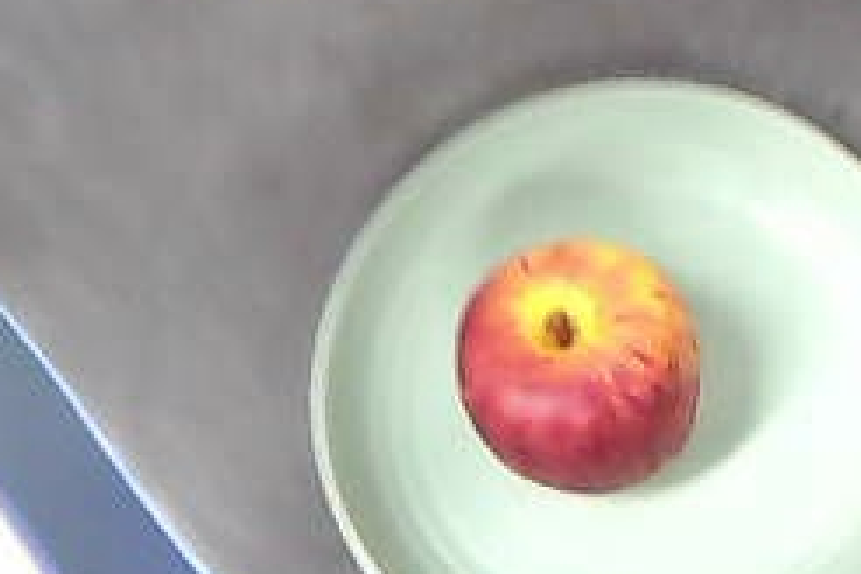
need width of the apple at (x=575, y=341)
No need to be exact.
7 cm
